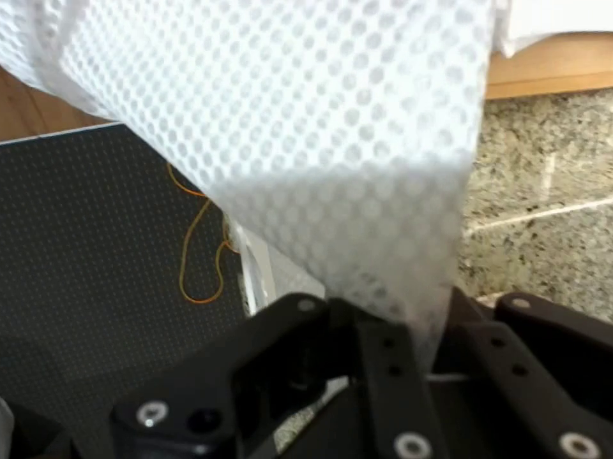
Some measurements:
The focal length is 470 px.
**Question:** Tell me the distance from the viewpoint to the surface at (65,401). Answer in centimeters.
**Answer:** Around 164.9 centimeters.

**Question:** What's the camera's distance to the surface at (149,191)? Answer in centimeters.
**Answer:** Around 137.9 centimeters.

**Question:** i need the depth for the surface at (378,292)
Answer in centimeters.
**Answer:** Around 12.1 centimeters.

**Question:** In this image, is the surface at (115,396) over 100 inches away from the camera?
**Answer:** No.

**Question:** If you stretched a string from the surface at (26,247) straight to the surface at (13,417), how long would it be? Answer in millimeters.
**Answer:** Around 667 millimeters.

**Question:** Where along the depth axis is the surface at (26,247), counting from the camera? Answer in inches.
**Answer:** Around 54.0 inches.

